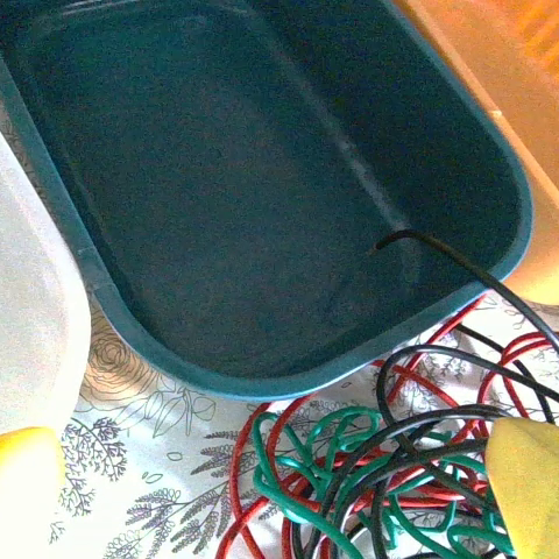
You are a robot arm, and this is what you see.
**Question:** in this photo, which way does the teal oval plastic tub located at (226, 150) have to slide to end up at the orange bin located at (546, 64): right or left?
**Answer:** right

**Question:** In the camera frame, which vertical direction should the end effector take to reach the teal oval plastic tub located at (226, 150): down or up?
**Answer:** up

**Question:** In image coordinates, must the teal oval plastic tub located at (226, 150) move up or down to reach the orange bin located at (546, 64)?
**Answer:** up

